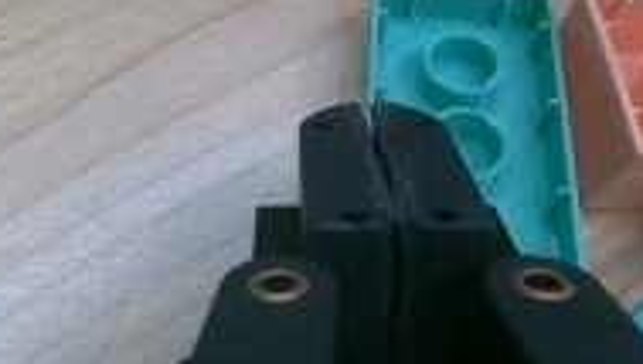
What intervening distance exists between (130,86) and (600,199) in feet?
0.27

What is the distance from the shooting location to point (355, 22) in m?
0.14

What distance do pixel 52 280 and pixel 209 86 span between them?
0.04 metres

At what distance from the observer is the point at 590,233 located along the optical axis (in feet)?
0.41

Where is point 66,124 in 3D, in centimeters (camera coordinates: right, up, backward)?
(-4.4, 1.0, -12.5)

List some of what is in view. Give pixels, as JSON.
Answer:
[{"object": "long teal brick", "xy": [498, 103]}]

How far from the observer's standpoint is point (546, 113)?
111 mm

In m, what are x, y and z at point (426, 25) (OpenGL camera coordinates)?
(0.019, 0.028, -0.131)

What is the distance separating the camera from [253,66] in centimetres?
13.4

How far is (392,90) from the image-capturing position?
0.12 m

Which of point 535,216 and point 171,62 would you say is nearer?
point 535,216

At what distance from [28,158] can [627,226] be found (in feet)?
0.34

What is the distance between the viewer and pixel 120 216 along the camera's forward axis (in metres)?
0.12

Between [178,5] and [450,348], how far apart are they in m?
0.09

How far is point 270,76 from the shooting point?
134 millimetres

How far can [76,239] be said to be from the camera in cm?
11.6

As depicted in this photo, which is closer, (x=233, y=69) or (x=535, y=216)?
(x=535, y=216)

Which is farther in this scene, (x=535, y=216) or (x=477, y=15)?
(x=477, y=15)
